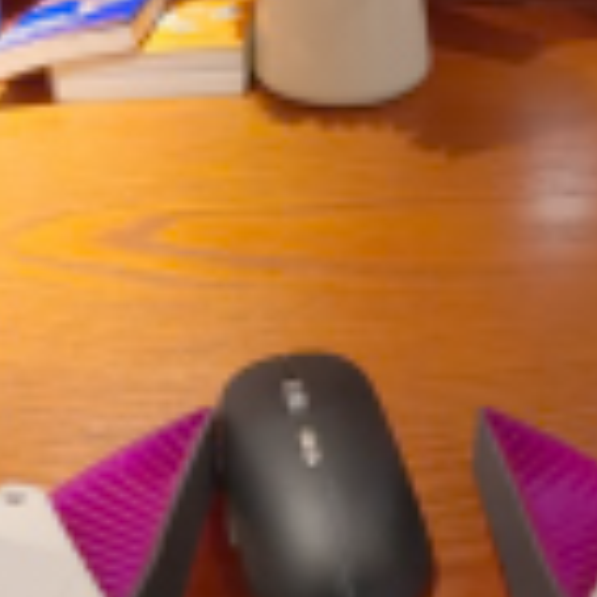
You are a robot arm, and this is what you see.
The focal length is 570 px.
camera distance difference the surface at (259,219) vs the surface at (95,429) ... 7.9 cm
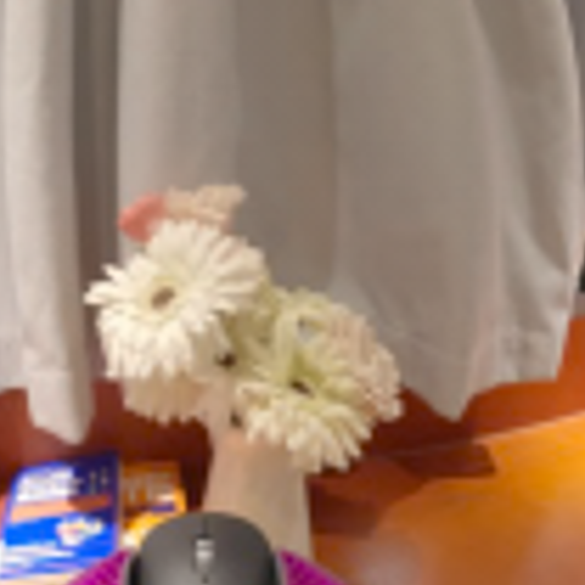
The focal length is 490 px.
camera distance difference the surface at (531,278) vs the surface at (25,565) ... 19.5 cm
